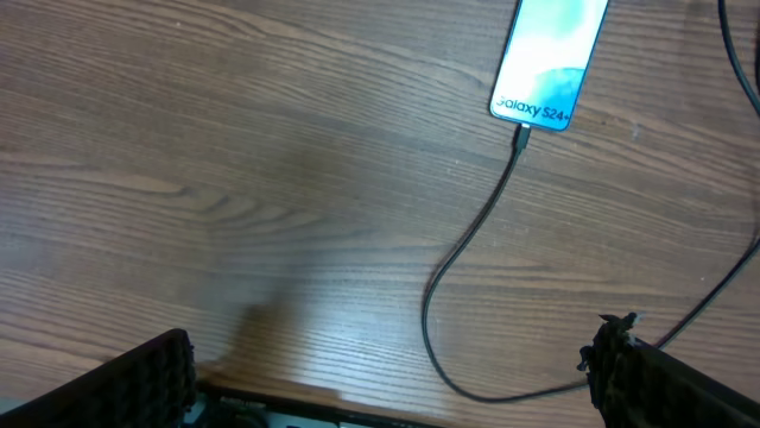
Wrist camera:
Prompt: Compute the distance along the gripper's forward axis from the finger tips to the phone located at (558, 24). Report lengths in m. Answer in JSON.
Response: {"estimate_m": 0.300}

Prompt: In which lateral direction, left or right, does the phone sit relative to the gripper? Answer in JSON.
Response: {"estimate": "right"}

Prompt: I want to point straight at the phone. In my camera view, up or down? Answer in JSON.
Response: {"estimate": "up"}

